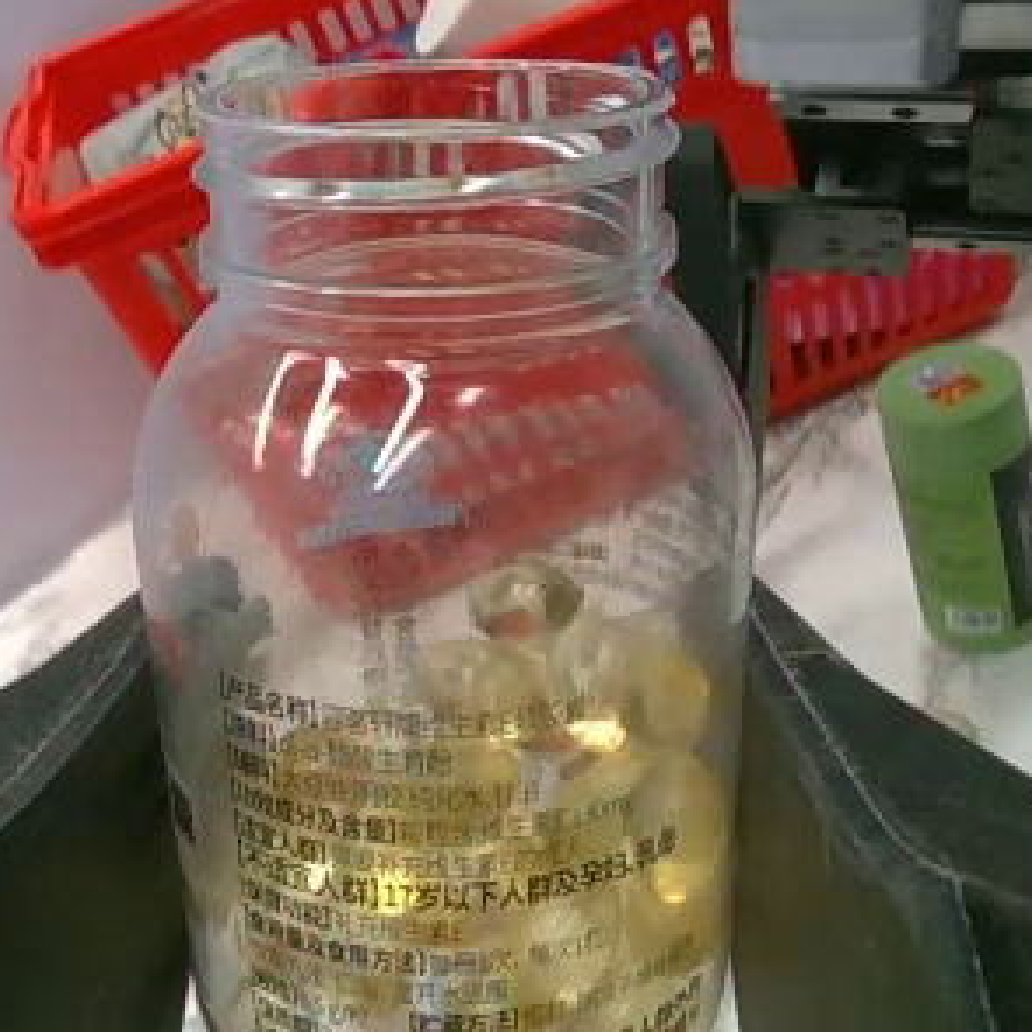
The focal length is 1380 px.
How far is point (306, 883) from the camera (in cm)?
10.1
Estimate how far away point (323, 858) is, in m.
0.100
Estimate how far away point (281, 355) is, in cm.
9.4
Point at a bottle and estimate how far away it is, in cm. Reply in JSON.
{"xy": [453, 697], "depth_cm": 9.5}
